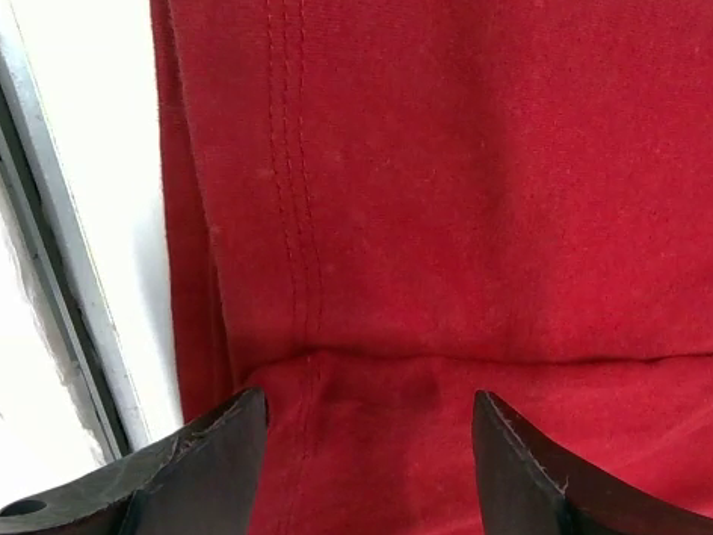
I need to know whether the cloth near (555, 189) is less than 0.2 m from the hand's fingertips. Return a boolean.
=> True
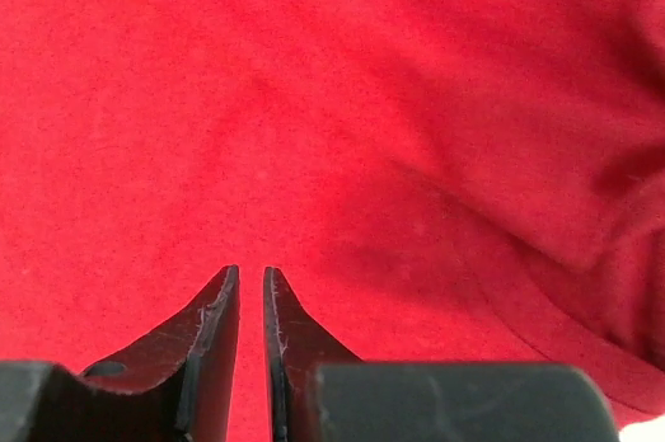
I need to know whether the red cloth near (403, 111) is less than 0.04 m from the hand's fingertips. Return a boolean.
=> False
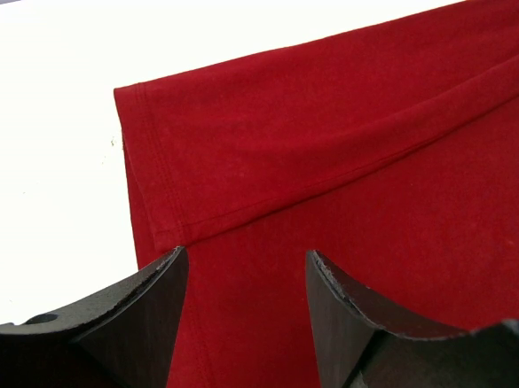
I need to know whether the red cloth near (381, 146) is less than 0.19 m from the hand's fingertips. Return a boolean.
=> True
